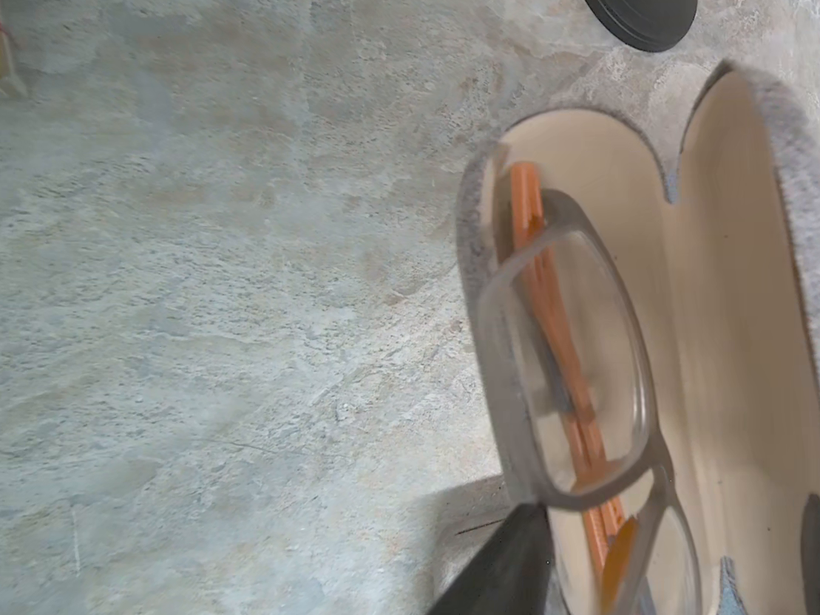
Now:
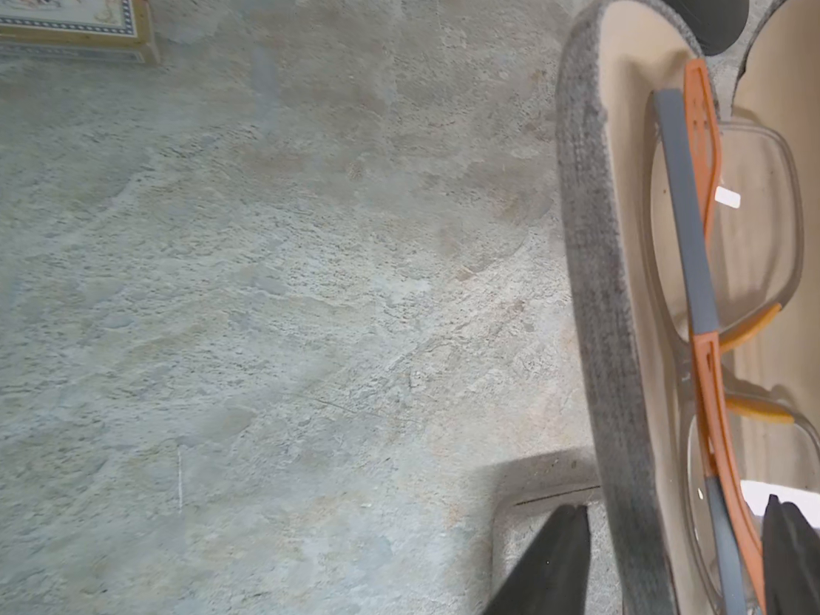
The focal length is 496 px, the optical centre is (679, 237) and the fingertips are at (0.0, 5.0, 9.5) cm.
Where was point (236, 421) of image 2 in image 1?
[139, 474]
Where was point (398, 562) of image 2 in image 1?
[332, 603]
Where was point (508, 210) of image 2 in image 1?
[440, 227]
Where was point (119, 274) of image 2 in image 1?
out of view
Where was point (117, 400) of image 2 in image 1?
out of view
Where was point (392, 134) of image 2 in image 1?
[305, 157]
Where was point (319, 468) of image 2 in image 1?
[237, 514]
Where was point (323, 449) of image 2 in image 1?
[241, 494]
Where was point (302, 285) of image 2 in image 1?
[209, 324]
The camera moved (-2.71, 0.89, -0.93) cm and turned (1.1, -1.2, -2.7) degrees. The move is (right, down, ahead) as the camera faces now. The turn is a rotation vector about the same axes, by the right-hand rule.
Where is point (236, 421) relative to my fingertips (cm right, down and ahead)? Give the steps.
In image 1: (139, 474)
Lens distortion: small
Without the rotation = (139, 474) rotated by (-1.1, 1.2, 2.7) degrees = (146, 455)
Shift in x = 146 - 236 = -90 px
Pixels from centre = 146 - 679 = -533 px
Depth = (focal length * move right - pixels from centre * move ahead) / shift = (496 * (-2.71) - (-533) * (-0.93)) / (-90) = (-1344.16 - 495.69) / (-90) = -1839.85 / (-90) = 20.4 cm
Right of the camera: about -18.3 cm
Down from the camera: about 7.1 cm
Offset = (right, down, depth) - fingertips = (-18.3, 7.1, 20.4) - (0.0, 5.0, 9.5) = (-18.3, 2.1, 10.9) cm
Would closing now pinch that exact spot? no
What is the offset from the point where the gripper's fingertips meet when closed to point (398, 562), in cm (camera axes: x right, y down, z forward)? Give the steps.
In image 1: (332, 603)
Lens distortion: small
Without the rotation = (332, 603) rotated by (-1.1, 1.2, 2.7) degrees = (326, 596)
Shift in x = 326 - 398 = -72 px
Pixels from centre = 326 - 679 = -353 px
Depth = (focal length * move right - pixels from centre * move ahead) / shift = (496 * (-2.71) - (-353) * (-0.93)) / (-72) = (-1344.16 - 328.29) / (-72) = -1672.45 / (-72) = 23.2 cm
Right of the camera: about -13.1 cm
Down from the camera: about 14.2 cm
Offset = (right, down, depth) - fingertips = (-13.1, 14.2, 23.2) - (0.0, 5.0, 9.5) = (-13.1, 9.2, 13.7) cm
Would closing now pinch that exact spot? no
